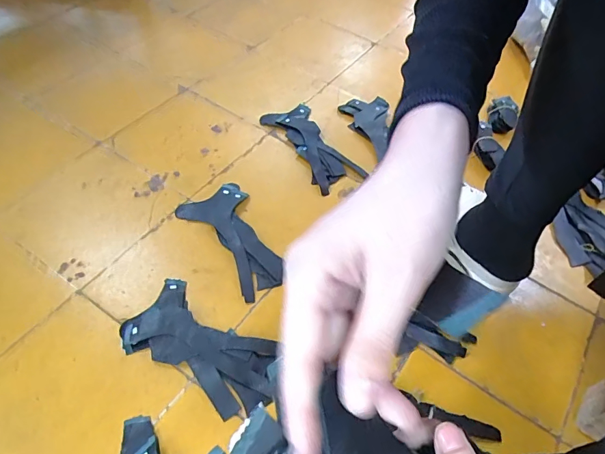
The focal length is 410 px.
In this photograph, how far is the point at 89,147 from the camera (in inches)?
28.08

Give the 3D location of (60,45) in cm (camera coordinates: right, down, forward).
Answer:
(-45.1, -33.8, 81.7)

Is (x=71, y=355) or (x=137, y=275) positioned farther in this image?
(x=137, y=275)

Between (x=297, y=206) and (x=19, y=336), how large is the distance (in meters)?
0.40

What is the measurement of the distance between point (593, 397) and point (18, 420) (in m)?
0.66

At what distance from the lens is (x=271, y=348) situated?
0.52 m

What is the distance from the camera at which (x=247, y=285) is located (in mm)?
569

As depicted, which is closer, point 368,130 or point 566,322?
point 566,322

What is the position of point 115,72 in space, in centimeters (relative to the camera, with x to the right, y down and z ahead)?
(-35.6, -29.4, 82.8)

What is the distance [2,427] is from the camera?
1.504ft

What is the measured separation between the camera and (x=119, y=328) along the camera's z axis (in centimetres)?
52.6

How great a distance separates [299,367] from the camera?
16.7 centimetres

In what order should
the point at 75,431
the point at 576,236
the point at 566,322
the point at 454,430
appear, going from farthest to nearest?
the point at 576,236 → the point at 566,322 → the point at 75,431 → the point at 454,430

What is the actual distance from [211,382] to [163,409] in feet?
0.19

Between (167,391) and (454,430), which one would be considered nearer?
(454,430)

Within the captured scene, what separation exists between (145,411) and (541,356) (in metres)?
0.51

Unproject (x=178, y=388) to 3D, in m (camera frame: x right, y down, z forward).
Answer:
(-0.146, 0.189, 0.485)

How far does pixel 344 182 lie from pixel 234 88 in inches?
12.02

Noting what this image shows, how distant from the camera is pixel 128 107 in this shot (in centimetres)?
83.3

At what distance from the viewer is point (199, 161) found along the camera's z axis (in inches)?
27.69

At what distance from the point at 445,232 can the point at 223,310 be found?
0.42 m

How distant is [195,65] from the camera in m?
0.84

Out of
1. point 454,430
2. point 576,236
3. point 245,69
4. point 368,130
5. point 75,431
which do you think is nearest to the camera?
point 454,430
